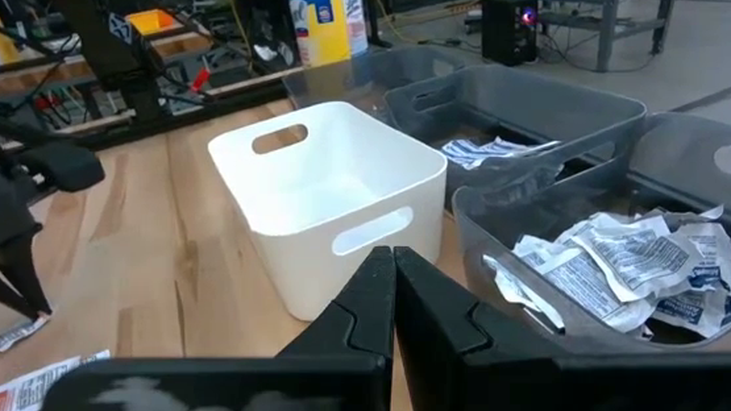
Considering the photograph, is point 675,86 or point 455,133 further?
point 675,86

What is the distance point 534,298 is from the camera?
0.666ft

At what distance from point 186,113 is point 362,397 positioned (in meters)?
0.72

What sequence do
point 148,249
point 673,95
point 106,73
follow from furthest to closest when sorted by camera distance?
1. point 673,95
2. point 106,73
3. point 148,249

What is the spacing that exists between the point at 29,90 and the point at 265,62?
6.793 ft

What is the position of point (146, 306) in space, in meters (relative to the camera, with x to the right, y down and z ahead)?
(-0.166, 0.077, 0.323)

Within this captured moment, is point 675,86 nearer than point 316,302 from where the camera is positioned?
No

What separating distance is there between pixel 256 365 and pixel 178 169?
1.813 ft

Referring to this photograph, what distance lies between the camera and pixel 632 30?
331.9 centimetres

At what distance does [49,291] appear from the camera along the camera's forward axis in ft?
1.17

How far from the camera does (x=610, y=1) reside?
10.151ft

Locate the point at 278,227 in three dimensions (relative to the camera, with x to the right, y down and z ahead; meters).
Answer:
(-0.079, 0.020, 0.390)

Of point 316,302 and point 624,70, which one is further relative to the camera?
point 624,70

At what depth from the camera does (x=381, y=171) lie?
38.4 centimetres

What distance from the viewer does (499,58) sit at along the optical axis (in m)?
3.60

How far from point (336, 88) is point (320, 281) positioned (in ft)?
1.26

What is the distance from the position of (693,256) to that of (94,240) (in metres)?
0.47

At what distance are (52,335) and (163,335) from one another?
9.3 cm

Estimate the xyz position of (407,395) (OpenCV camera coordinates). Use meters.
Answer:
(0.023, 0.104, 0.235)

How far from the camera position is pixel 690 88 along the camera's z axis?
2.81 m

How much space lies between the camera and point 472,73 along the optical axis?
456 mm

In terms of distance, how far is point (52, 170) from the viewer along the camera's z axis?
30.8 centimetres

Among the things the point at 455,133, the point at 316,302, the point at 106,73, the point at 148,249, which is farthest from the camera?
the point at 106,73
